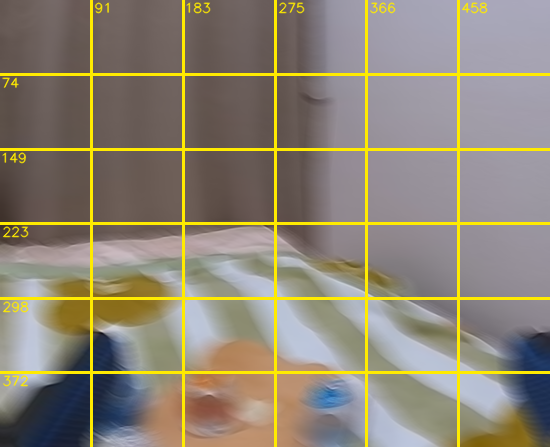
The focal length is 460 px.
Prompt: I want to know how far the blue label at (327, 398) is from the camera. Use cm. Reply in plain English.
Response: 46.0 cm or so.

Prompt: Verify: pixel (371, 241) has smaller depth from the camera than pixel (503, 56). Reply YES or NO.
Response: NO

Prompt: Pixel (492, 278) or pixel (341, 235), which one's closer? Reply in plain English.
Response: Pixel (492, 278) sits closer.

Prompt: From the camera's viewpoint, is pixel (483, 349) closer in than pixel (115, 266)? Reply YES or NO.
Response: YES

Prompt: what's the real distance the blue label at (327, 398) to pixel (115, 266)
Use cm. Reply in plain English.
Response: They're about 60.1 cm apart.

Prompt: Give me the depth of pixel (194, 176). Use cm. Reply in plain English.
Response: 124.5 cm or so.

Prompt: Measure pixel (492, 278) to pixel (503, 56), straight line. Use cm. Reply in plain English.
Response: Approximately 38.9 cm.

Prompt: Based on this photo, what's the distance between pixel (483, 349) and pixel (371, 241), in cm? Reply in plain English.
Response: Close to 53.7 cm.

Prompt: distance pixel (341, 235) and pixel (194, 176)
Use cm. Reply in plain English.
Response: That's roughly 43.3 cm.

